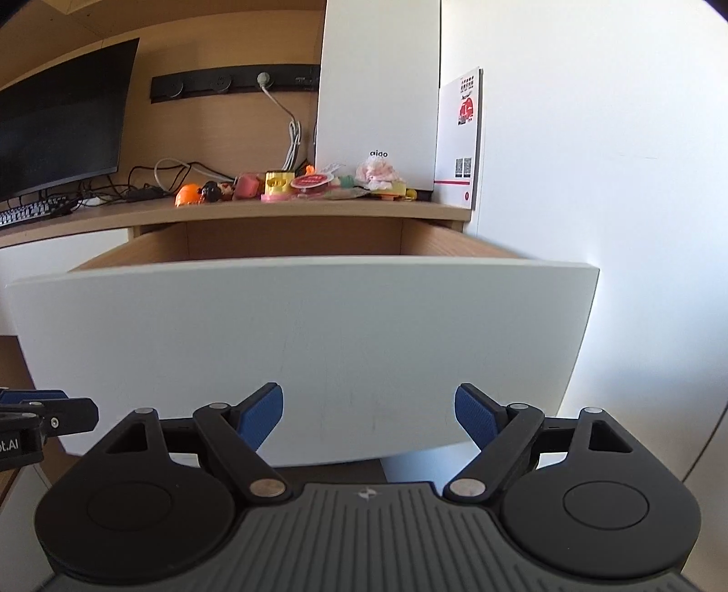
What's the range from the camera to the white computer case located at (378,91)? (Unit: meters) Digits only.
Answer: 0.493
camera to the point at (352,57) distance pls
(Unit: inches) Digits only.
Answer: 18.1
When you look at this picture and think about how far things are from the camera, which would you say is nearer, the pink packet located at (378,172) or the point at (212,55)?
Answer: pink packet located at (378,172)
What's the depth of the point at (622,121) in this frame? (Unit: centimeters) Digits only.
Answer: 18.6
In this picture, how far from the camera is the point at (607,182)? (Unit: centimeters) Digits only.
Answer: 21.9
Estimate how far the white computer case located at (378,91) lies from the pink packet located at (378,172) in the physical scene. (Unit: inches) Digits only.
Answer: 6.6
